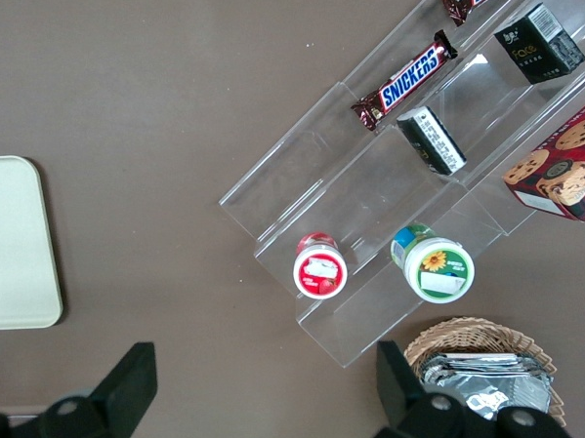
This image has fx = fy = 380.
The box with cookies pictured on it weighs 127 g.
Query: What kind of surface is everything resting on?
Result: Everything is resting on a plain, brownish-grey surface.
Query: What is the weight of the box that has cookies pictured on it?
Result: The box with cookies pictured on it weighs 127 g.
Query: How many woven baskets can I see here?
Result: There is one woven basket.
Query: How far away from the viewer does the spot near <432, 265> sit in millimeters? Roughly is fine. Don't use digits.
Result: three hundred fourteen millimetres
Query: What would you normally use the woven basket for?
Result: Holding or storing small items
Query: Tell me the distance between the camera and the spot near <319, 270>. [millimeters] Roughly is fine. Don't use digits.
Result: three hundred eighty-one millimetres
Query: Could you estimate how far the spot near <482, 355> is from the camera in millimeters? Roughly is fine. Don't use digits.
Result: five hundred two millimetres
